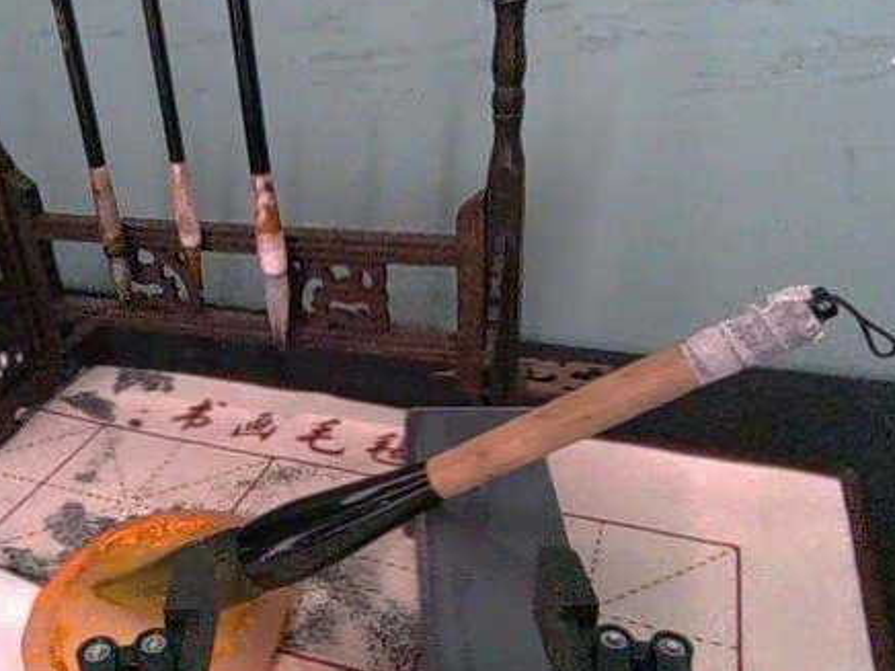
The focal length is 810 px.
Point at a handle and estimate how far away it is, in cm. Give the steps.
Pixel: (776, 327)
Edge pixels: (431, 481), (812, 308)
Size in the image = √((812 − 431)² + (481 − 308)²) = 418 px
Actual size ≈ 11.3 cm
Distance = focal length × actual size / size in the image = 810 × 11.3 / 418 = 21.9 cm
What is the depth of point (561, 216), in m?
0.43
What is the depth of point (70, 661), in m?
0.27
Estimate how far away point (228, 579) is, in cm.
26.8
